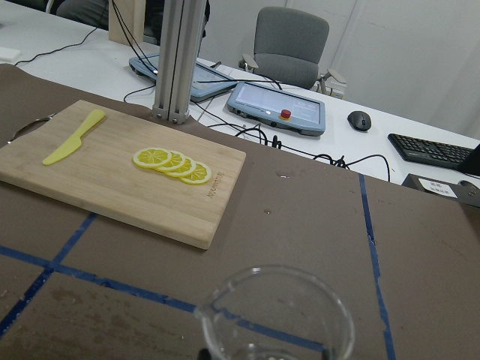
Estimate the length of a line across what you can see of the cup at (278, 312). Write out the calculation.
Real size ~ 18.4 cm
Edge pixels: (194, 312), (349, 312)
Size in the image = 349 - 194 = 155 px
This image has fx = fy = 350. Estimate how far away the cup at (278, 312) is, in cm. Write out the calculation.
Distance = focal length * real size / size in the image = 350 * 18.4 / 155 = 41.5 cm
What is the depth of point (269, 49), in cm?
201.3
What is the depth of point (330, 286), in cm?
45.3
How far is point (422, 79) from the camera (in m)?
2.389
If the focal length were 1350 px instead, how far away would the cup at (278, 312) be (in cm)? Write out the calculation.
Distance = focal length * real size / size in the image = 1350 * 18.4 / 155 = 160.3 cm
